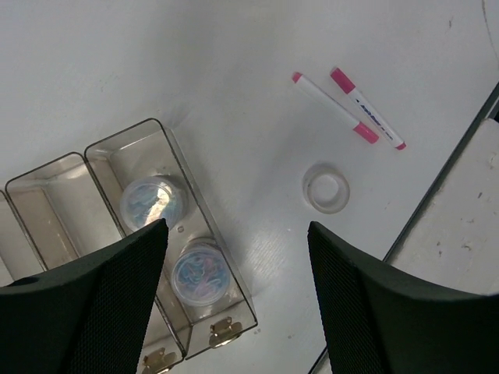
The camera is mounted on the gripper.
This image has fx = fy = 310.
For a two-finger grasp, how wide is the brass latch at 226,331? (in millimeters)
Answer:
Roughly 26 mm
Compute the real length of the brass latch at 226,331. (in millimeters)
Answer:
Roughly 37 mm
